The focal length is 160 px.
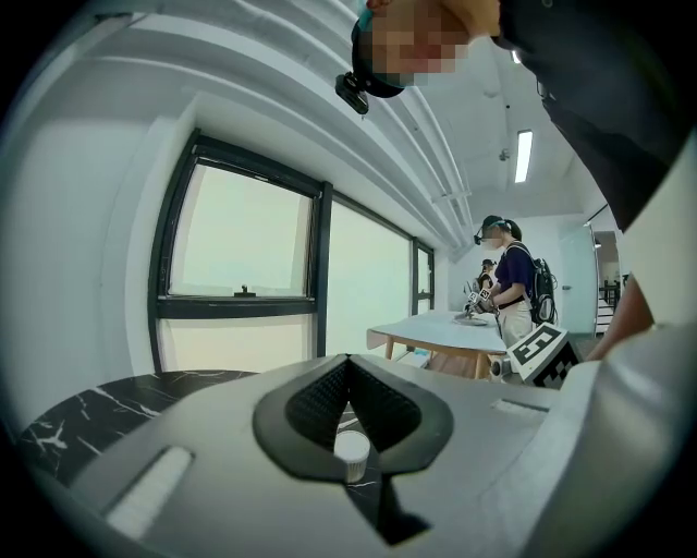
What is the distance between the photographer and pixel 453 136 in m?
1.855

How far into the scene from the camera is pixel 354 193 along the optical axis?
1334 mm

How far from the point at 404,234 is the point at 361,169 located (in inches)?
55.17

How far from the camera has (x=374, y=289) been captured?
1711mm

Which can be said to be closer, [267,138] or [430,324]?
[267,138]

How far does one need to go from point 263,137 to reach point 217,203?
1.434ft

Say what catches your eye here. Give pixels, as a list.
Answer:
- tub (352, 455)

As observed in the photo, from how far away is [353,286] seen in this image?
1472mm

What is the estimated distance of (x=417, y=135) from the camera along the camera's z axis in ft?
3.017

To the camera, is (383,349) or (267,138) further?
(383,349)

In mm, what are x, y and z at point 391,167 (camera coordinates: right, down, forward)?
(375, -951, 1270)

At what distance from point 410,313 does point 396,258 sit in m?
0.897

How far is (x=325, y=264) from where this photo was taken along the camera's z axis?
44.18 inches

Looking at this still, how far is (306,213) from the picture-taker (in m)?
1.131

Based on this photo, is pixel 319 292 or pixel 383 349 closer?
pixel 319 292

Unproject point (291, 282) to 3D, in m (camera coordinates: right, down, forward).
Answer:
(-0.382, 0.049, 1.058)

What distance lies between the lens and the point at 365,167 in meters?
1.111

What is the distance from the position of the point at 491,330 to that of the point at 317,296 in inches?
48.01
